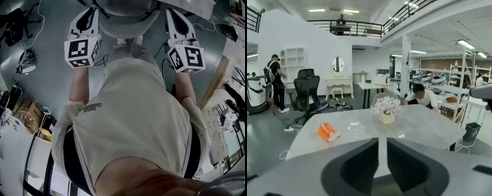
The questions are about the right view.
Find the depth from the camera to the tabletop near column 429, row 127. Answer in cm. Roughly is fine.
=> 62 centimetres
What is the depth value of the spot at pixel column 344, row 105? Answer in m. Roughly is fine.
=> 2.89 metres
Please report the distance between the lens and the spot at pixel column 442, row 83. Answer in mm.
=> 2164 millimetres
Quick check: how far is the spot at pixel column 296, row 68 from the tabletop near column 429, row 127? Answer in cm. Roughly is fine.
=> 416 centimetres
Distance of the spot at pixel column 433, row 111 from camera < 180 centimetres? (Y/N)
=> Y
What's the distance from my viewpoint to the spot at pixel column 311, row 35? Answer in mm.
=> 2954 millimetres
